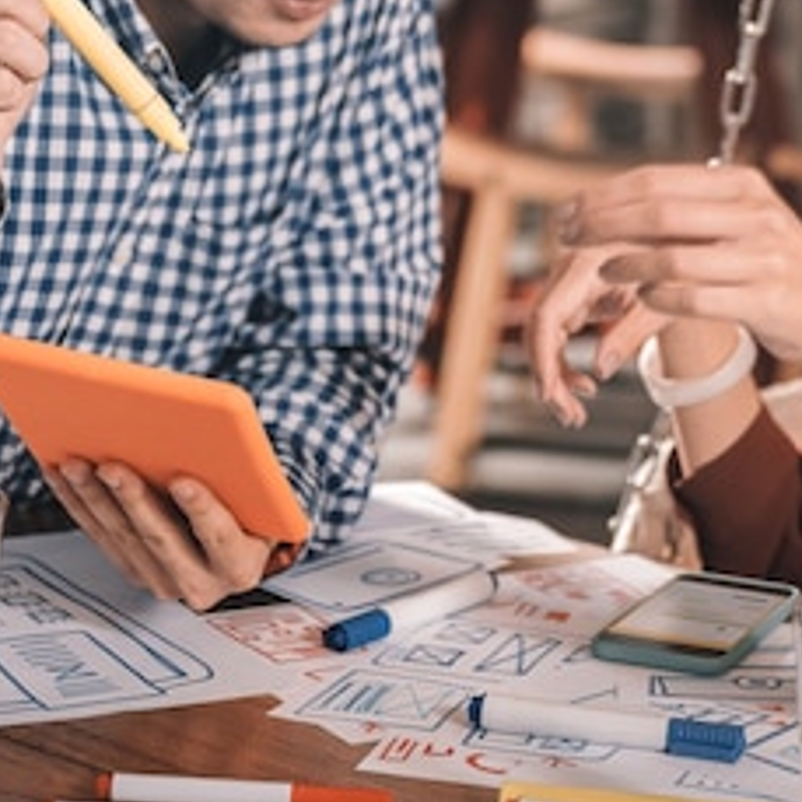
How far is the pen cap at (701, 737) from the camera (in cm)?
144.7
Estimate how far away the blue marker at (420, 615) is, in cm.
167.9
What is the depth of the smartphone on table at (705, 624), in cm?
165.3
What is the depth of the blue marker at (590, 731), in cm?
146.5
